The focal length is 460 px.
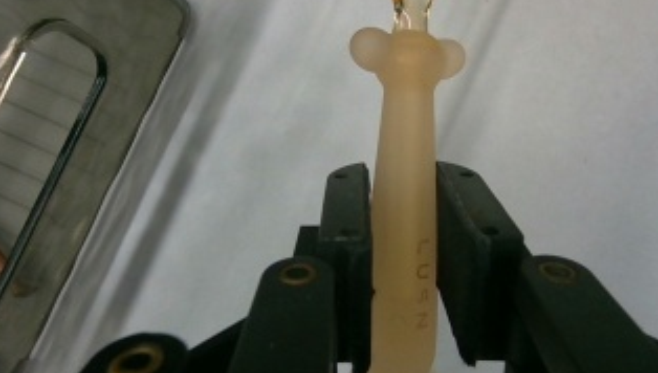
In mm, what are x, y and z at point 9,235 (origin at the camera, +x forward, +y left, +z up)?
(164, 109, -17)

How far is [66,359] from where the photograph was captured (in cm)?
16.2

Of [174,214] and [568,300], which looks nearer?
[568,300]

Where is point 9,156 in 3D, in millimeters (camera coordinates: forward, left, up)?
(167, 112, 11)

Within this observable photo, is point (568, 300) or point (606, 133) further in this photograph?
point (606, 133)

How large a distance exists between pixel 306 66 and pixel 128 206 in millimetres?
80

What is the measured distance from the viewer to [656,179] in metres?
0.146

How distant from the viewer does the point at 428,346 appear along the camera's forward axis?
0.093 meters

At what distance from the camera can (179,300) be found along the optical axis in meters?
0.160

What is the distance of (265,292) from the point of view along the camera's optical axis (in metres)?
0.068

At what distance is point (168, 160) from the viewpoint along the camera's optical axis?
164 mm

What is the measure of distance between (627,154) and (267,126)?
12.5cm

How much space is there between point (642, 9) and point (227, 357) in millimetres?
174

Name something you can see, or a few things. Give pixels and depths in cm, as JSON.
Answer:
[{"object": "frosted handle", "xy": [405, 223], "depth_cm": 8.8}]

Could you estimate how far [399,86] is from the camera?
8.3 centimetres

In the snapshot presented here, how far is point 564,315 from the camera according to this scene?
59 millimetres

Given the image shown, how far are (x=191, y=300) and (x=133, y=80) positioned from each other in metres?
0.075

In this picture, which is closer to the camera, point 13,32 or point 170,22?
point 13,32
